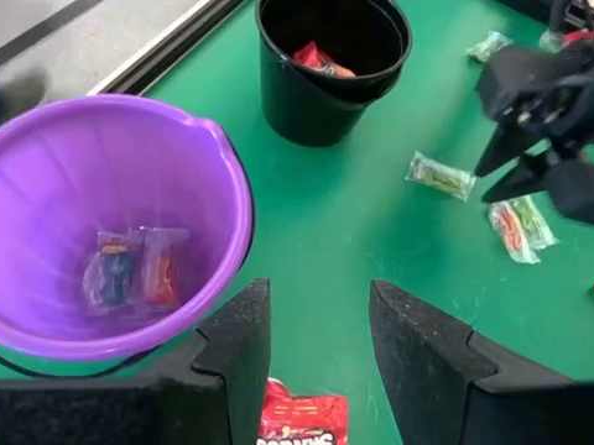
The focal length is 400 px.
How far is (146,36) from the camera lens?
5.306 feet

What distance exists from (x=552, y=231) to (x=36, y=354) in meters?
0.483

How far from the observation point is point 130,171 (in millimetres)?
304

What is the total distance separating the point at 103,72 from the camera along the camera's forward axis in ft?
4.906

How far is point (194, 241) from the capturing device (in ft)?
1.114

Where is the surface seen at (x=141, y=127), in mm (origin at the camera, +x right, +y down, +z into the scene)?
(-106, -65, 271)

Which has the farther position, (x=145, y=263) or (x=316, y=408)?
(x=145, y=263)

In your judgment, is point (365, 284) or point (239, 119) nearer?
point (365, 284)

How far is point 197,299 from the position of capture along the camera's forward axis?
0.687 ft

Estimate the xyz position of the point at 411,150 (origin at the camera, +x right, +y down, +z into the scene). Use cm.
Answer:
(13.0, -8.2, 46.2)

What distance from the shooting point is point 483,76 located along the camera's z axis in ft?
1.029

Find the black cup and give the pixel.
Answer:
(333,74)

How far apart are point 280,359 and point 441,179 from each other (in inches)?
10.30

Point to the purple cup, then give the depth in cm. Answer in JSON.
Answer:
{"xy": [72, 186], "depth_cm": 29.0}

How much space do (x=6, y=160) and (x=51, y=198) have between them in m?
0.048

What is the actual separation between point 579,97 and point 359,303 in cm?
23.2

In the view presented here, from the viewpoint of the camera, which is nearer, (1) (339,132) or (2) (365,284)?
(2) (365,284)

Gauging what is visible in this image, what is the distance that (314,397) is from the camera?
12.36 inches

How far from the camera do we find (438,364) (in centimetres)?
6.9
